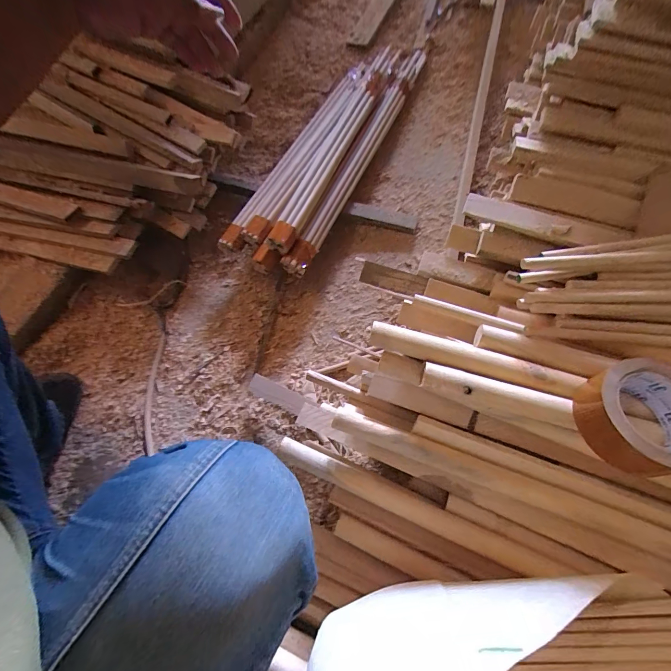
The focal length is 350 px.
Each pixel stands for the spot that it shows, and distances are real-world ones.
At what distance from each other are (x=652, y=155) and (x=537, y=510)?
49.2 cm

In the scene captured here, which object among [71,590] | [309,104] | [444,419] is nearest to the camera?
[71,590]

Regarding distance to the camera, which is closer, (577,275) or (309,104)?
(577,275)

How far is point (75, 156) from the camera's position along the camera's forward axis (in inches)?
29.52

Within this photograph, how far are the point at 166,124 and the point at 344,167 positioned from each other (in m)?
0.386

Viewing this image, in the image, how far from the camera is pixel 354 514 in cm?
48.4

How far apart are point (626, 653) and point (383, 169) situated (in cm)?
88.7

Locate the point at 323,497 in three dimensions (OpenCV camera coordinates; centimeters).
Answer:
(-2.1, 27.3, 58.5)

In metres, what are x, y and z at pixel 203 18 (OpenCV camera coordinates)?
(-0.135, -0.324, 0.354)

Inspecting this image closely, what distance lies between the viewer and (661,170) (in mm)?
459

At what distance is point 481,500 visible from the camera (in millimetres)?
454

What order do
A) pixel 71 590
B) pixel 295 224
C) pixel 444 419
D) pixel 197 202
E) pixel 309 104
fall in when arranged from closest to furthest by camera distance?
pixel 71 590 < pixel 444 419 < pixel 295 224 < pixel 197 202 < pixel 309 104

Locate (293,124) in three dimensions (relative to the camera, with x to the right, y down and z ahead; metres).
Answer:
(-0.112, -0.564, 0.924)

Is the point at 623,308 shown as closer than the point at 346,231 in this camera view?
Yes

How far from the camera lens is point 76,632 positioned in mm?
190

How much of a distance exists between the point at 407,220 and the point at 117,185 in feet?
2.047

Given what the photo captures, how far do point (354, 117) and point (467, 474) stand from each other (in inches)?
28.68

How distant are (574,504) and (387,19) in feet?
3.644

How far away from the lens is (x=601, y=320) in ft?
1.322

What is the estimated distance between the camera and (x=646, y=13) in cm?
40.1

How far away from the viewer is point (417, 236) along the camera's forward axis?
2.522ft

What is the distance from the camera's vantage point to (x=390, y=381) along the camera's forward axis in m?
0.463

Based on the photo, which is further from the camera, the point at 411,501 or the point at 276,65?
the point at 276,65
